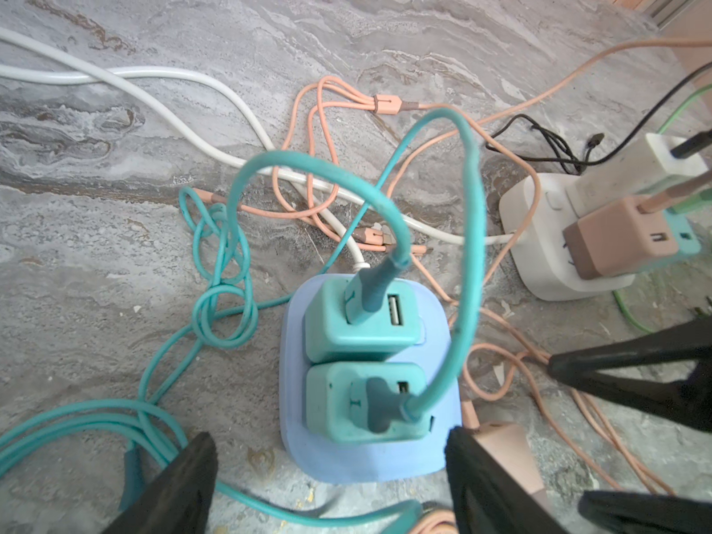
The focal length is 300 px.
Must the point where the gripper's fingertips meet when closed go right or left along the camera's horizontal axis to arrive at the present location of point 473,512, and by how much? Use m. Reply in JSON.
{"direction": "right", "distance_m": 0.039}

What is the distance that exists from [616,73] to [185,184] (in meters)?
0.574

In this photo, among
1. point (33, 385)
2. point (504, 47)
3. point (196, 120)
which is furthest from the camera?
point (504, 47)

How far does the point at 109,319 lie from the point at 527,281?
28.7 centimetres

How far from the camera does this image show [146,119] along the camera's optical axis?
0.627 ft

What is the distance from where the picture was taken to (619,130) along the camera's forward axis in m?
0.402

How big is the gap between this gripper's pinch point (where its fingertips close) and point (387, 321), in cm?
4.6

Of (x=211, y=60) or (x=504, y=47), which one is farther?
(x=504, y=47)

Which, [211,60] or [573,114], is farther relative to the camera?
[573,114]

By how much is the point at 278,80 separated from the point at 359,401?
239 mm

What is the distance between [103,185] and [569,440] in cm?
34.9

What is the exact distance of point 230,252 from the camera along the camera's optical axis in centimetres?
16.8

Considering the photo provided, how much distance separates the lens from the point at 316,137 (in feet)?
0.773

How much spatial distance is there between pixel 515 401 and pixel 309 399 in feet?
0.563

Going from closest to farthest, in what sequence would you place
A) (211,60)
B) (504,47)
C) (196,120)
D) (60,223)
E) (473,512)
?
(473,512) < (60,223) < (196,120) < (211,60) < (504,47)

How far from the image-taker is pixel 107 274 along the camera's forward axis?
0.154 meters

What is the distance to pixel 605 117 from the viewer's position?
40.1 cm

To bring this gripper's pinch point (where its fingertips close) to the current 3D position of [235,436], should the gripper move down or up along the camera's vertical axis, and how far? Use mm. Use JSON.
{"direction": "down", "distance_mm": 31}

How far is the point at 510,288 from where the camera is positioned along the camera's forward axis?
0.254 metres

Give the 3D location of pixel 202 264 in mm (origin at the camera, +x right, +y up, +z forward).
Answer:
(-93, 1, 174)

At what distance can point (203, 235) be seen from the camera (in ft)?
0.588

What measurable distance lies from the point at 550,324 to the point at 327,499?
0.694 feet

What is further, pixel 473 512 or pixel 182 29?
pixel 182 29

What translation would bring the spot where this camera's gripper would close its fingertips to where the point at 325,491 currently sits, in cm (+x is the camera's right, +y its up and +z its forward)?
(-0.8, -6.1, 6.6)

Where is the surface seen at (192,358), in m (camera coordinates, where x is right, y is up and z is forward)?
(-0.090, -0.047, 0.156)

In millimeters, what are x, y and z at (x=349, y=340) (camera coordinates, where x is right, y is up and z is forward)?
(-3, -26, 111)

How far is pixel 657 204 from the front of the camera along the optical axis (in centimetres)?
19.9
